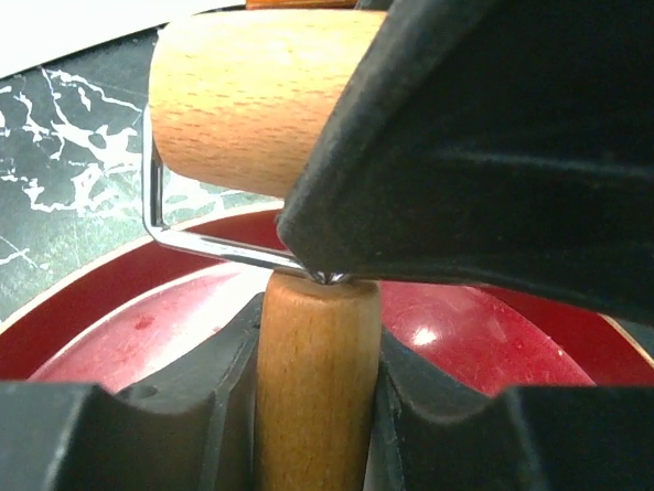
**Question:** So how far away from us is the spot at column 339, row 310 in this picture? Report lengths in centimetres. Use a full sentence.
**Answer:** The spot at column 339, row 310 appears at a camera distance of 7.8 centimetres.

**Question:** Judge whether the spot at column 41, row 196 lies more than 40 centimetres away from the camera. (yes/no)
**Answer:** no

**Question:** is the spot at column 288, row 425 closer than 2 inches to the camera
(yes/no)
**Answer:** no

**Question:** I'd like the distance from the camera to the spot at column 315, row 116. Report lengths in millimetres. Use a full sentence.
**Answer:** In this image, the depth of the spot at column 315, row 116 is roughly 62 millimetres.

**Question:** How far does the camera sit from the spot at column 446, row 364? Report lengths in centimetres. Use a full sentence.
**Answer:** Looking through the camera, the spot at column 446, row 364 is about 19.4 centimetres away.

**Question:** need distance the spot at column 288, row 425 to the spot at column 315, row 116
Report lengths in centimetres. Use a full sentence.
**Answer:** The real-world distance between the spot at column 288, row 425 and the spot at column 315, row 116 is approximately 5.1 centimetres.

